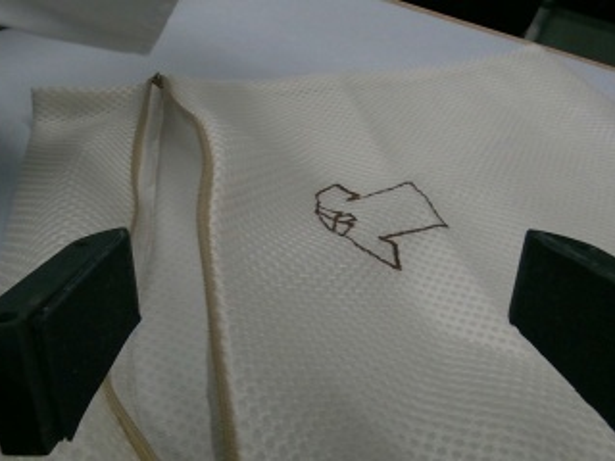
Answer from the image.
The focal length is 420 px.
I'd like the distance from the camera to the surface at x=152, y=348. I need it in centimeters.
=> 14.6 cm
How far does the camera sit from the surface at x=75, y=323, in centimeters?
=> 6.8 cm
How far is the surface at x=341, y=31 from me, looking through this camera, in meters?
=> 0.369 m
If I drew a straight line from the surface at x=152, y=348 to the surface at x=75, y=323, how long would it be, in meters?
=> 0.084 m
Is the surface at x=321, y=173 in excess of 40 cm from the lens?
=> no
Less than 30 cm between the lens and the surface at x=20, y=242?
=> yes
